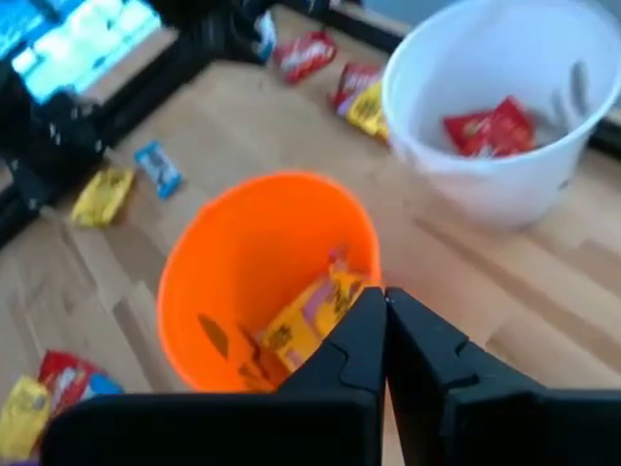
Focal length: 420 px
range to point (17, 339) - 48.5 cm
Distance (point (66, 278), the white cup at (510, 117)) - 49.4 cm
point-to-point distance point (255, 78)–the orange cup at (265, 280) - 30.6 cm
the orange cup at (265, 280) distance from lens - 35.0 cm
